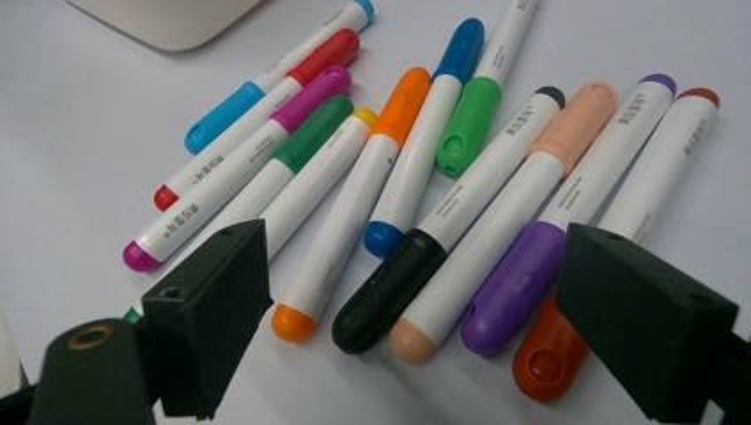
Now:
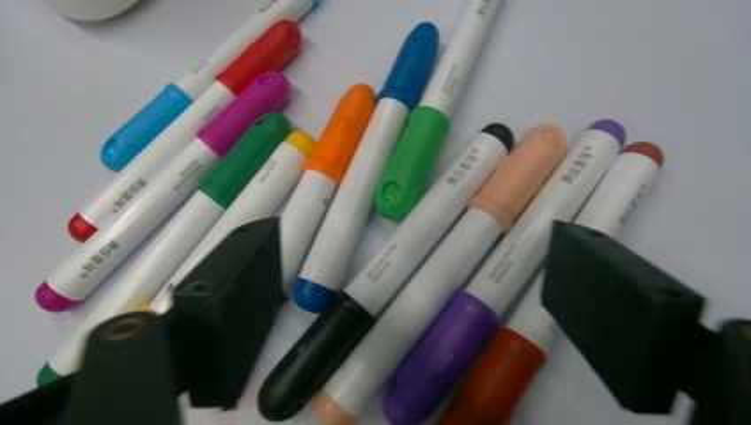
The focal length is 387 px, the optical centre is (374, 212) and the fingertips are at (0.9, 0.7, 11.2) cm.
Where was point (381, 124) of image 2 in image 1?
[438, 95]
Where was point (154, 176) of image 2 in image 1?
[232, 152]
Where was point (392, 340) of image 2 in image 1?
[468, 268]
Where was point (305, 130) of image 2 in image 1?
[367, 108]
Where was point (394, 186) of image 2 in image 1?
[455, 140]
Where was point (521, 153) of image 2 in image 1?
[575, 105]
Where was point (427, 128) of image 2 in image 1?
[482, 94]
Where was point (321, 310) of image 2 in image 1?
[390, 250]
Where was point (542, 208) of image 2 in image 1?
[604, 146]
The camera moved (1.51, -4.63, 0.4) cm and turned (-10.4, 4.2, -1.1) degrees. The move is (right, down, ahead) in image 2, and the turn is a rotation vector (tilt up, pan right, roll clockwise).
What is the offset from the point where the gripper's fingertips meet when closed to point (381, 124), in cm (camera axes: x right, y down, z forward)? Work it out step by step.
Same point in image 1: (438, 95)
Lens distortion: small
With the camera's turn undone = (438, 95) rotated by (10.4, -4.2, 1.1) degrees = (416, 16)
Parallax in y = 16 - 124 = -108 px
Pixels from centre = 16 - 212 = -196 px
Depth = (focal length * move down - pixels from centre * move ahead) / parallax = (387 * (-4.63) - (-196) * 0.4) / (-108) = (-1791.81 - (-78.4)) / (-108) = -1713.41 / (-108) = 15.9 cm
Right of the camera = (x - centre x) * depth / focal length = (381 - 374) * 15.9 / 387 = 0.3 cm
Down from the camera = (y - centre y) * depth / focal length = (124 - 212) * 15.9 / 387 = -3.6 cm
From the fingertips = (right, down, depth) - fingertips = (0.3, -3.6, 15.9) - (0.9, 0.7, 11.2) = (-0.6, -4.3, 4.7) cm
Between the fingers? no
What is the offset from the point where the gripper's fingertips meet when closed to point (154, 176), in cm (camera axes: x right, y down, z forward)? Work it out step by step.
Same point in image 1: (232, 152)
Lens distortion: small
With the camera's turn undone = (232, 152) rotated by (10.4, -4.2, 1.1) degrees = (193, 71)
Parallax in y = 71 - 176 = -105 px
Pixels from centre = 71 - 212 = -141 px
Depth = (focal length * move down - pixels from centre * move ahead) / parallax = (387 * (-4.63) - (-141) * 0.4) / (-105) = (-1791.81 - (-56.4)) / (-105) = -1735.41 / (-105) = 16.5 cm
Right of the camera = (x - centre x) * depth / focal length = (154 - 374) * 16.5 / 387 = -9.4 cm
Down from the camera = (y - centre y) * depth / focal length = (176 - 212) * 16.5 / 387 = -1.5 cm
From the fingertips = (right, down, depth) - fingertips = (-9.4, -1.5, 16.5) - (0.9, 0.7, 11.2) = (-10.3, -2.2, 5.3) cm
Between the fingers? no
